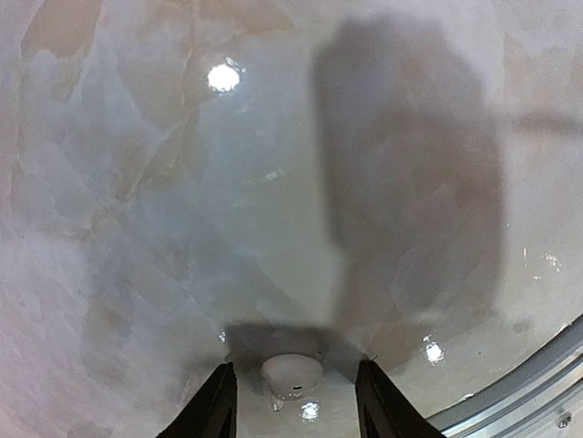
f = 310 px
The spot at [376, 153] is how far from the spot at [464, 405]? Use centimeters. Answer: 11.6 cm
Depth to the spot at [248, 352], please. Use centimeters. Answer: 9.2 cm
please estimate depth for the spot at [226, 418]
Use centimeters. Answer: 7.8 cm
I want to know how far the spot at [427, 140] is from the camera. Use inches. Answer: 2.6 in
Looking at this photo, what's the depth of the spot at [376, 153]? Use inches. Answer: 2.6 in
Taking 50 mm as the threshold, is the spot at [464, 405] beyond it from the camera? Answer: yes
